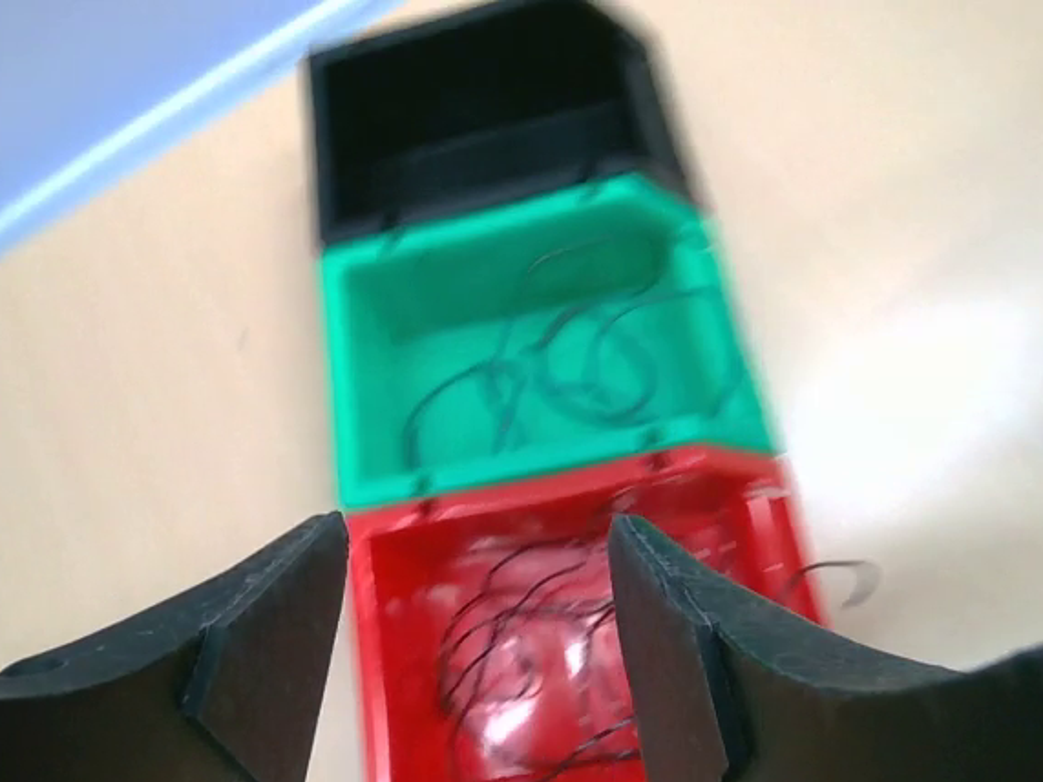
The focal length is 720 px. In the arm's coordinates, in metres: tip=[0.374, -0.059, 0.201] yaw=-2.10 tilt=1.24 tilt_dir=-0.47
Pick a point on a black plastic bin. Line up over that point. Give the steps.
Black plastic bin: at (501, 101)
Going straight down, the gripper lands at: (568, 624)
Error right in the picture: about -0.023 m
Error up in the picture: about 0.279 m
Picture right, in the arm's axes = (cos(yaw), sin(yaw)) = (cos(-2.10), sin(-2.10)) = (-0.505, -0.863)
Picture up, in the arm's axes = (-sin(yaw), cos(yaw)) = (0.863, -0.505)
Move = error right * picture right + error up * picture up = -0.023 * (-0.505, -0.863) + 0.279 * (0.863, -0.505) = (0.252, -0.121) m
Target = tip + move = (0.374, -0.059) + (0.252, -0.121) = (0.626, -0.180) m
Length of the move = sqrt(0.252^2 + (-0.121)^2) = 0.280 m
Lined up to begin with (within 0.02 m)? 0.280 >= 0.02, so no
